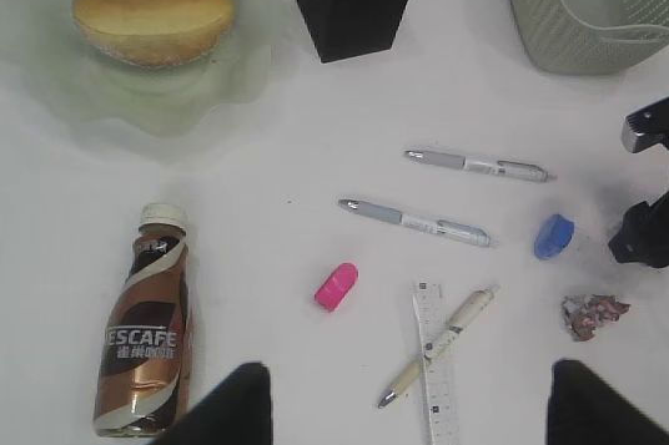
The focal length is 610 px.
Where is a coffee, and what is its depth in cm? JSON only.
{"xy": [144, 329], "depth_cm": 40.9}
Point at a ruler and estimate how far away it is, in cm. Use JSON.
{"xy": [438, 388], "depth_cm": 49.6}
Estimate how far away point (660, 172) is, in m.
0.621
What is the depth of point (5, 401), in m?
0.427
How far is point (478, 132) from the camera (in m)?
0.585
